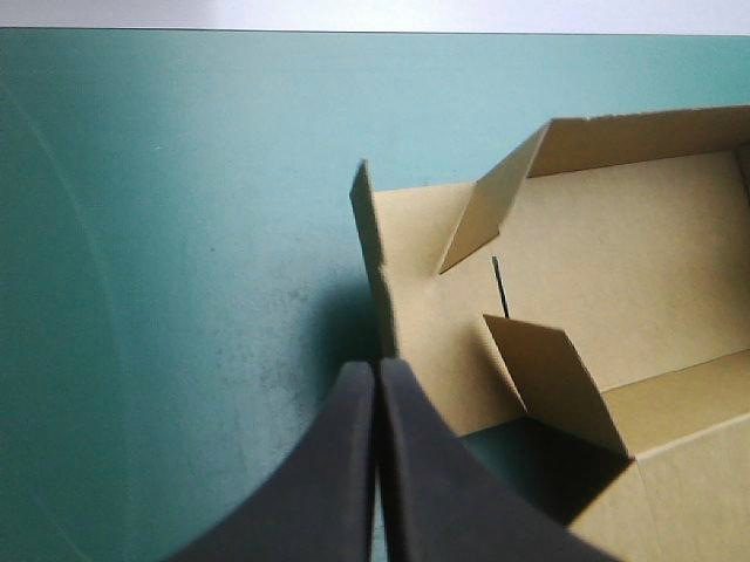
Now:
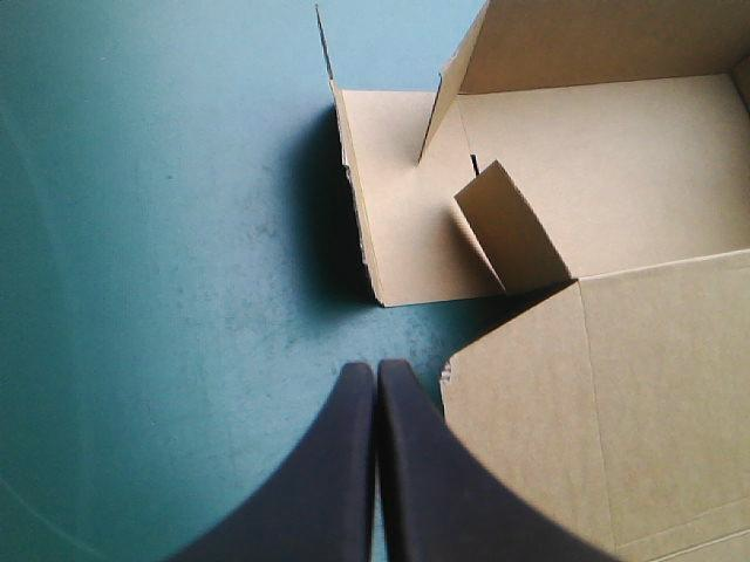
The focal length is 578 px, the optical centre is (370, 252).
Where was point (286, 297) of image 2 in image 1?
[316, 357]
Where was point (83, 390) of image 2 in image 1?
[132, 444]
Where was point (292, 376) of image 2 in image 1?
hidden
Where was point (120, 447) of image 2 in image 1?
[163, 499]
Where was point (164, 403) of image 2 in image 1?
[204, 457]
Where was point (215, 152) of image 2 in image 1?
[253, 227]
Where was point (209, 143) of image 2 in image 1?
[248, 219]
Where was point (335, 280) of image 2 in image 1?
[362, 340]
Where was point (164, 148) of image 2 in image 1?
[209, 224]
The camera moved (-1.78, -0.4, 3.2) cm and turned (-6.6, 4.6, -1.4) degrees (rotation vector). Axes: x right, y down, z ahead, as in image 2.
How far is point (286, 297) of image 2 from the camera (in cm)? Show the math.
Match in image 1: (316, 357)
Lens distortion: small
With the camera's turn undone = (316, 357) rotated by (6.6, -4.6, 1.4) degrees = (268, 288)
Shift in x = 268 - 286 = -18 px
Pixels from centre = 268 - 370 = -102 px
Depth = (focal length * move right - pixels from centre * move ahead) / shift = (578 * (-1.78) - (-102) * 3.2) / (-18) = (-1028.84 - (-326.4)) / (-18) = -702.44 / (-18) = 39.0 cm
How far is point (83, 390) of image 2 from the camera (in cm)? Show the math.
Match in image 1: (132, 444)
Lens distortion: small
With the camera's turn undone = (132, 444) rotated by (6.6, -4.6, 1.4) degrees = (80, 372)
Shift in y = 372 - 390 = -18 px
Pixels from centre = 372 - 252 = 120 px
Depth = (focal length * move down - pixels from centre * move ahead) / shift = (578 * (-0.4) - 120 * 3.2) / (-18) = (-231.2 - 384) / (-18) = -615.2 / (-18) = 34.2 cm
